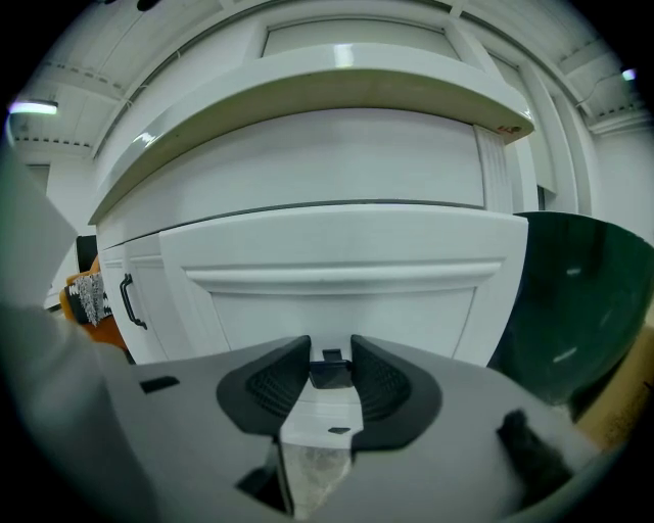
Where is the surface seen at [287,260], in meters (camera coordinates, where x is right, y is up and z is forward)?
(-0.035, 0.000, 0.130)

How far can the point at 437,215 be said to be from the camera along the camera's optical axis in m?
0.12

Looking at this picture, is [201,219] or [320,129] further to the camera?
[201,219]

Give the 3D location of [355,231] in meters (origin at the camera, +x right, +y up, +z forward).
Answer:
(0.022, 0.025, 0.126)

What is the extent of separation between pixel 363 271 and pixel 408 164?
103 mm

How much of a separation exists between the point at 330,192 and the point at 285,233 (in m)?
0.05

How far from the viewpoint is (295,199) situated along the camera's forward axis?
13.1 cm

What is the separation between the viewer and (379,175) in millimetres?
120

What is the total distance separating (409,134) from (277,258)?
0.17 m

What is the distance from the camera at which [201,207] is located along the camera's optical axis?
5.55 inches

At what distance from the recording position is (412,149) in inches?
4.38

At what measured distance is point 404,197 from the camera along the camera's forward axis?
0.400 feet

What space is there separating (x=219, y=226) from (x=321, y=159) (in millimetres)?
119

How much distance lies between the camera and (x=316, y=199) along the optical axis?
0.13 meters

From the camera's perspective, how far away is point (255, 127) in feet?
0.39

